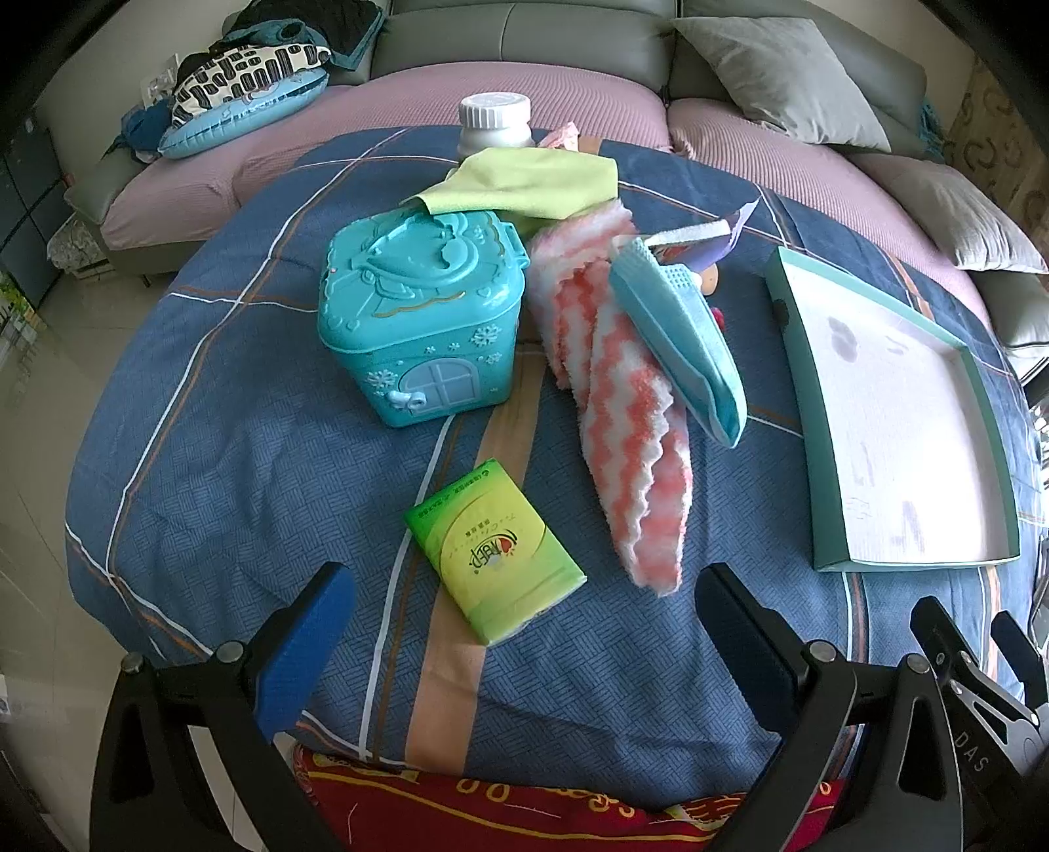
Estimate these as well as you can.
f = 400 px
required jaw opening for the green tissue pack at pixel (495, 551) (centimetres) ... 5
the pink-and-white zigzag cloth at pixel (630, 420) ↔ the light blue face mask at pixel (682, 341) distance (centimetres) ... 4
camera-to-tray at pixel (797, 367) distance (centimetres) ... 21
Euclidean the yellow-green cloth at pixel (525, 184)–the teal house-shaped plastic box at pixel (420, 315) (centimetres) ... 11
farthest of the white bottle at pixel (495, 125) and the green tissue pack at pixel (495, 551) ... white bottle
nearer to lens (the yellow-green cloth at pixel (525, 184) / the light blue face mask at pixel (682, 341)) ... light blue face mask
